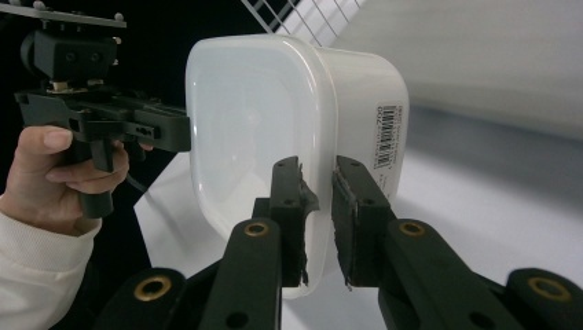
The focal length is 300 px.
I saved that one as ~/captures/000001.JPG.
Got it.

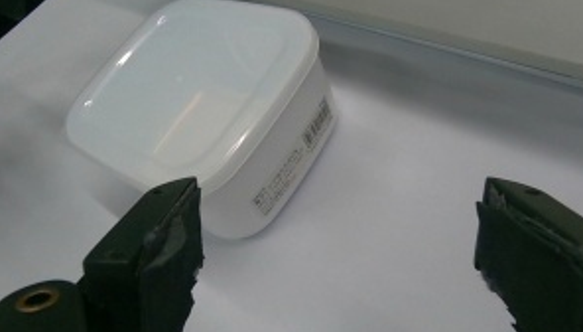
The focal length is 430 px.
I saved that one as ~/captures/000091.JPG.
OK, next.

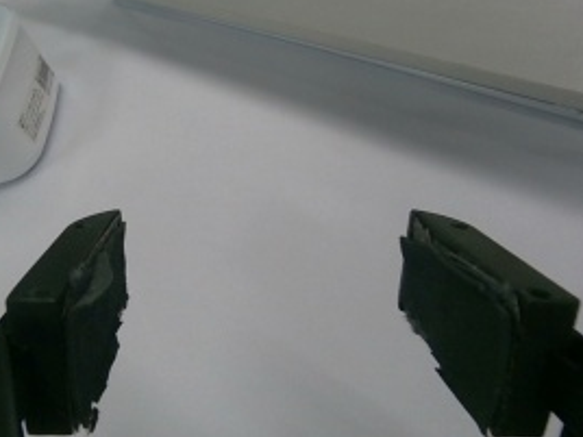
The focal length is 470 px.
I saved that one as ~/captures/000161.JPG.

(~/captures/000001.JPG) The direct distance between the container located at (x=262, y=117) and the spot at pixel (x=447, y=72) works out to 17.9 cm.
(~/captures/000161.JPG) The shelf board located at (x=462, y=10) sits 25.1 cm from the camera.
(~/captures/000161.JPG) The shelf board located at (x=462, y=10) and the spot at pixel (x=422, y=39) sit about 2.6 cm from each other.
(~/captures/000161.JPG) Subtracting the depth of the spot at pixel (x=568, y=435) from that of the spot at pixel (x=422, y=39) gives 17.4 cm.
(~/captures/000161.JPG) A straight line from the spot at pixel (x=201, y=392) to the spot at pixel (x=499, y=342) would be 14.5 cm long.
